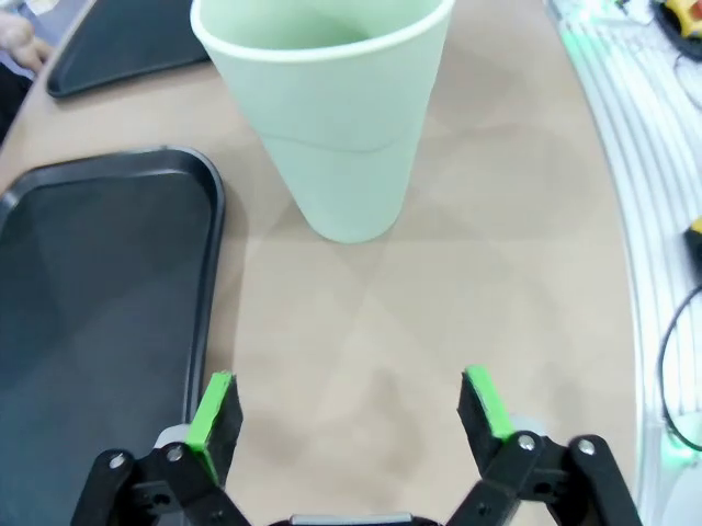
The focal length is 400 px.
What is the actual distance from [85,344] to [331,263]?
0.603 ft

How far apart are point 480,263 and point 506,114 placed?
12.4 centimetres

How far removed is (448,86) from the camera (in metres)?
0.278

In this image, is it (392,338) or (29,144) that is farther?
(29,144)

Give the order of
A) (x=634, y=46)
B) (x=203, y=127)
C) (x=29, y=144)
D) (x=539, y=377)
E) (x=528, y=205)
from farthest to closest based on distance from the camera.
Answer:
(x=634, y=46)
(x=29, y=144)
(x=203, y=127)
(x=528, y=205)
(x=539, y=377)

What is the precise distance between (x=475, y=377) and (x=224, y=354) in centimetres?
15.8

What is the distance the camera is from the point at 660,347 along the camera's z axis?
0.333 metres

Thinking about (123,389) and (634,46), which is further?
(634,46)

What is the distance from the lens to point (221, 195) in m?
0.246

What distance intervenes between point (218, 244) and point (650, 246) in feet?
1.497

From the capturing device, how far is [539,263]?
0.231m

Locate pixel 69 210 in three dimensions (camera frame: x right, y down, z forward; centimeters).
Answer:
(-23.1, -4.9, 26.8)

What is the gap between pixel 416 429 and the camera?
207 millimetres

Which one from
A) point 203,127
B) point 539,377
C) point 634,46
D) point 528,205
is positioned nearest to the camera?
point 539,377

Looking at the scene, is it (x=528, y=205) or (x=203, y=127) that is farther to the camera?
(x=203, y=127)

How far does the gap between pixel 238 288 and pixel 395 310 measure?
0.317 feet

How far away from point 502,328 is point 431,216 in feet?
0.269

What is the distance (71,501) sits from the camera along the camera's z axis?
19.7 cm

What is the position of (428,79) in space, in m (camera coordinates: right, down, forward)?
(0.026, -0.064, 0.120)

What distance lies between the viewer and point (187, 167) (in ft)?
0.868

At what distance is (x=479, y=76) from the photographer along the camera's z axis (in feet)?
0.918

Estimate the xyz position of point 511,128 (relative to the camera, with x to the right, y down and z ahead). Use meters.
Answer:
(0.119, -0.104, 0.262)

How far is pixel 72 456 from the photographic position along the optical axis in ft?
0.680
